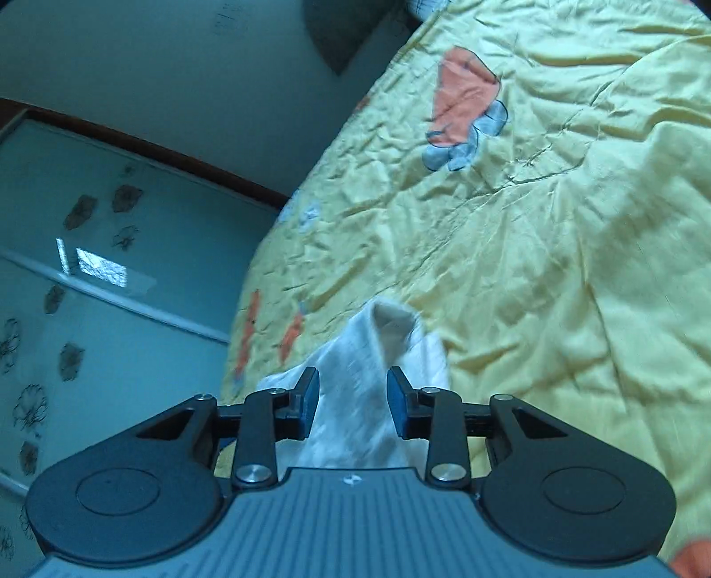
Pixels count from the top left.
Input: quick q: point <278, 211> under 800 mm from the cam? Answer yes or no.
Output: No
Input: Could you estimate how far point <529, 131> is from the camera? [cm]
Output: 17.4 cm
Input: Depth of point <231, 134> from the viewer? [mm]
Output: 1300 mm
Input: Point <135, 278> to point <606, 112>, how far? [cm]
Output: 132.3 cm
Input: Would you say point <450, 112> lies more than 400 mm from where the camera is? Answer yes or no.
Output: No
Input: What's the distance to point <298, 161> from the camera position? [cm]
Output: 143.8 cm
